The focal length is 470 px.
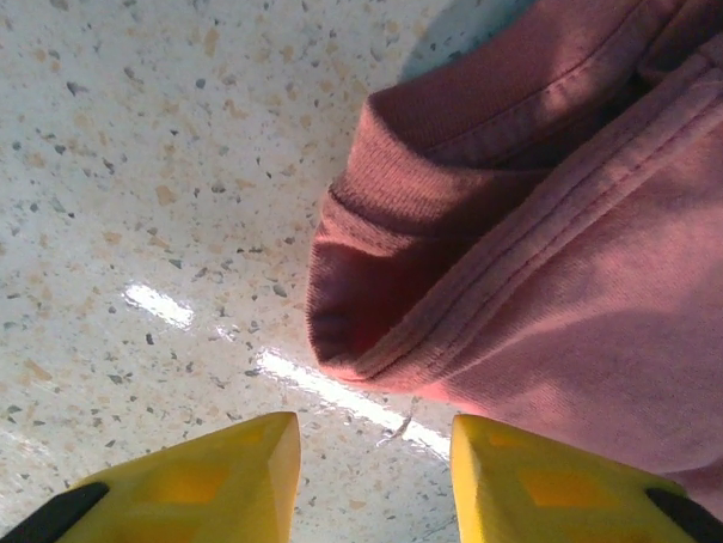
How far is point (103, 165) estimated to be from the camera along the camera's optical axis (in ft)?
0.352

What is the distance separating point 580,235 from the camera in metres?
0.096

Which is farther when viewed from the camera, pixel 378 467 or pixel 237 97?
pixel 378 467

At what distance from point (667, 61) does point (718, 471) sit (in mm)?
115

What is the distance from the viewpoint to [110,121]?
104 millimetres

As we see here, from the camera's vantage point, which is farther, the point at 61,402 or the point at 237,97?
the point at 61,402

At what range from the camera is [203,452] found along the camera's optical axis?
0.073m

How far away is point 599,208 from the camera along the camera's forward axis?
0.091m

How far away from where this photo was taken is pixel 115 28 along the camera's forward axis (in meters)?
0.098

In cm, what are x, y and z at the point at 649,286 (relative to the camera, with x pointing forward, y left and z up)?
(10.5, -6.6, -0.3)

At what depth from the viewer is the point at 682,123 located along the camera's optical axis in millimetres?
87

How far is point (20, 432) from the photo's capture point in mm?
131

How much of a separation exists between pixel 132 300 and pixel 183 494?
62 millimetres

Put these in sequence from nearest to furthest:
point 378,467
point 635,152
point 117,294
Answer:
point 635,152, point 117,294, point 378,467

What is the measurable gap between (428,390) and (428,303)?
2.5 cm

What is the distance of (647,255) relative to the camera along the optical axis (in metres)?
0.100

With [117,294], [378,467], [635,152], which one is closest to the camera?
[635,152]

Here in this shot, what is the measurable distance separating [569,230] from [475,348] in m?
0.031

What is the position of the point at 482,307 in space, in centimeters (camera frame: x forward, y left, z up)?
(9.3, -2.4, -0.7)

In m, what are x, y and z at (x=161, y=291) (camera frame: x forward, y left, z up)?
(0.119, 0.051, -0.005)

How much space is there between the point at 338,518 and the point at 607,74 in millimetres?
149

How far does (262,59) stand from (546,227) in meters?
0.071

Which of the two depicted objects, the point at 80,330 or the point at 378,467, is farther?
the point at 378,467
